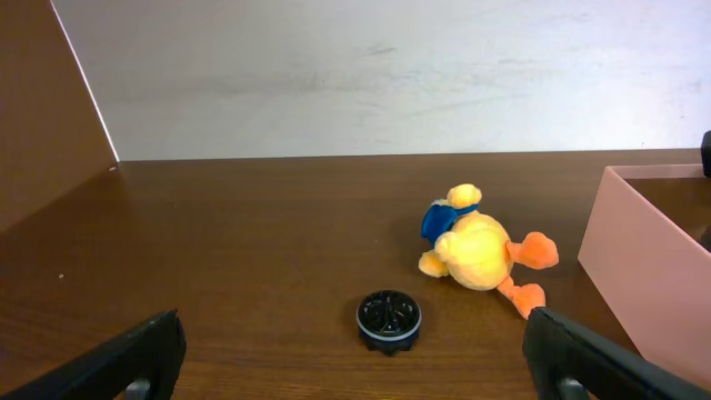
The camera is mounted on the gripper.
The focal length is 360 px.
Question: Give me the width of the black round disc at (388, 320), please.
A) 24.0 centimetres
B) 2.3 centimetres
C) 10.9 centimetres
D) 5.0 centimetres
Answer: D) 5.0 centimetres

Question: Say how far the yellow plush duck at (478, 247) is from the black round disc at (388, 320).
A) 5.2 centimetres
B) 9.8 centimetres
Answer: B) 9.8 centimetres

